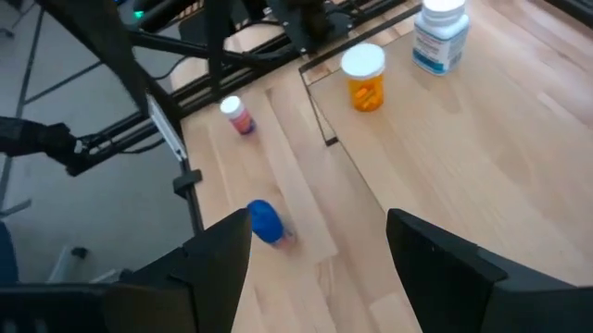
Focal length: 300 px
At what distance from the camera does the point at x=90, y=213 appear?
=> 1749 mm.
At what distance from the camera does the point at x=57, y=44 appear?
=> 2897 mm.
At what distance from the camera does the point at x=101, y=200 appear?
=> 1771 mm.
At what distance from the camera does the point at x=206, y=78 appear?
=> 671 mm.
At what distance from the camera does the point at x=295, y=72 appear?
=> 631 mm.
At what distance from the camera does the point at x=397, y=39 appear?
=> 393 mm.
